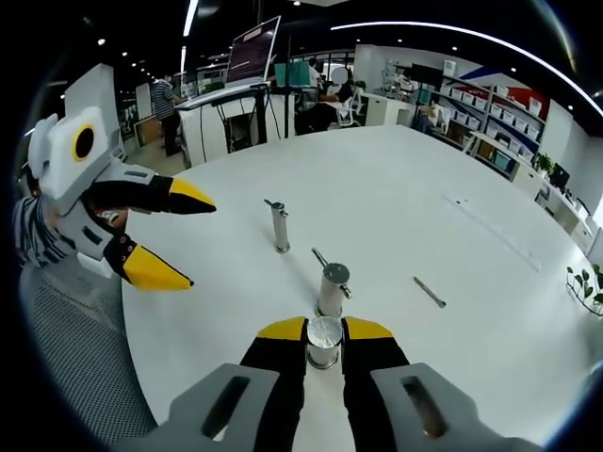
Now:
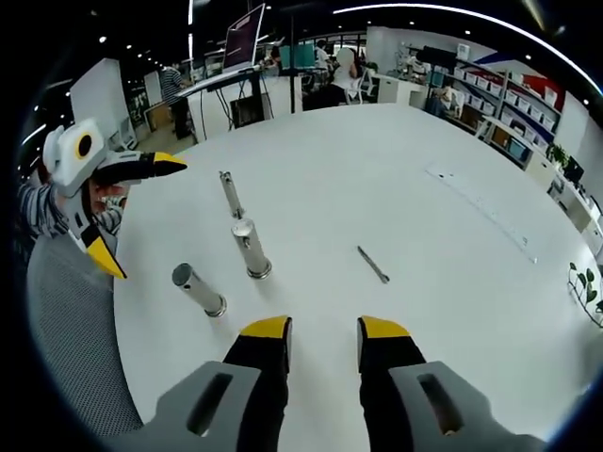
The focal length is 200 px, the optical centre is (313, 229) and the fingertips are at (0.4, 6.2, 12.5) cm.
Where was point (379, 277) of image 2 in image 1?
[435, 302]
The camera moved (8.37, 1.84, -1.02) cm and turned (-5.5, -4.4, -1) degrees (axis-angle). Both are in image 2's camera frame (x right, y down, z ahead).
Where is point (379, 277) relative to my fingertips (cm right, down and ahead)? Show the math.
In image 1: (435, 302)
Lens distortion: too large to triangulate
Depth by eye ≈ 19.3 cm
Right of the camera ≈ 6.7 cm
Down from the camera ≈ 4.9 cm
From the fingertips = (right, down, depth) - fingertips = (6.7, 4.9, 19.3) - (0.4, 6.2, 12.5) = (6.3, -1.3, 6.8) cm
Between the fingers? no
